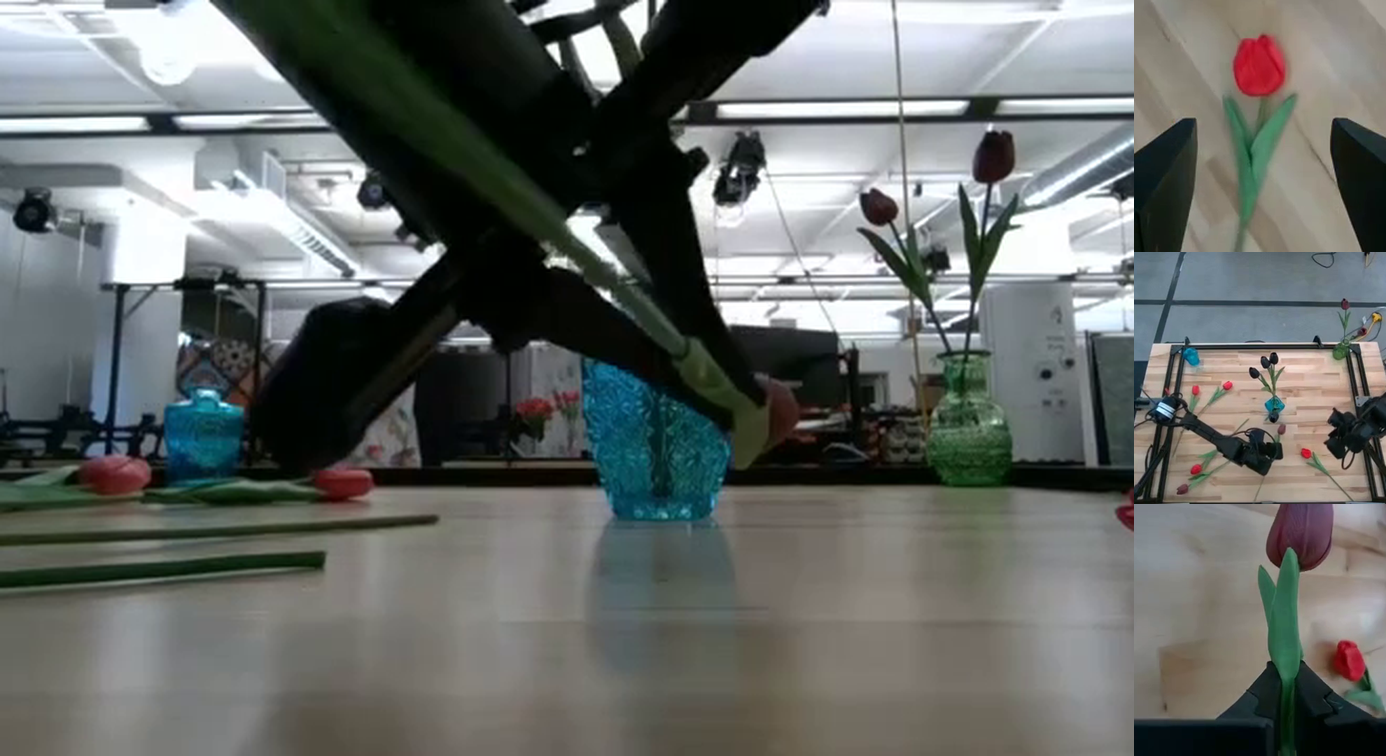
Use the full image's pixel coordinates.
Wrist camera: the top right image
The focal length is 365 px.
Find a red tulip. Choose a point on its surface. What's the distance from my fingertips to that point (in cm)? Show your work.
Where the fingertips would meet: at (1273, 136), depth ≈ 10.9 cm
Red tulip: at (1258, 64), depth ≈ 27.2 cm
Ahead = object depth - fingertip depth = 27.2 - 10.9 = 16.3 cm
Right of the fingertips ≈ 0.5 cm
Down from the fingertips ≈ -2.6 cm
Distance = sqrt(ahead^2 + right^2 + down^2) = sqrt(16.3^2 + 0.5^2 + (-2.6)^2) = 16.5 cm
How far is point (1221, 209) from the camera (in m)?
0.31
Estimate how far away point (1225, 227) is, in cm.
30.5
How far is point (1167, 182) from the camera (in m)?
0.07
